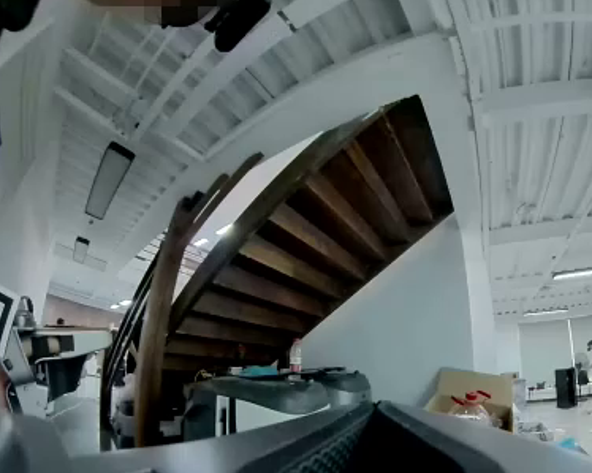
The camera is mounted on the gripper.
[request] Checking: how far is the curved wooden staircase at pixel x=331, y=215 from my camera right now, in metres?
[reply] Close to 1.550 m.
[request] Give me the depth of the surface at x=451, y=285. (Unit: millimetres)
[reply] The camera is 1633 mm from the surface at x=451, y=285.
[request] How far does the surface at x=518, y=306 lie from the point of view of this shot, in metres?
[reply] I'd estimate 2.911 m.
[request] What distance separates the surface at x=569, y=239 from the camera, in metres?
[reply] I'd estimate 1.487 m.
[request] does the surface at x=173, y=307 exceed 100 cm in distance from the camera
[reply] yes
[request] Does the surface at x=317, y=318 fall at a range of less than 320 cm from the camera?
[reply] yes
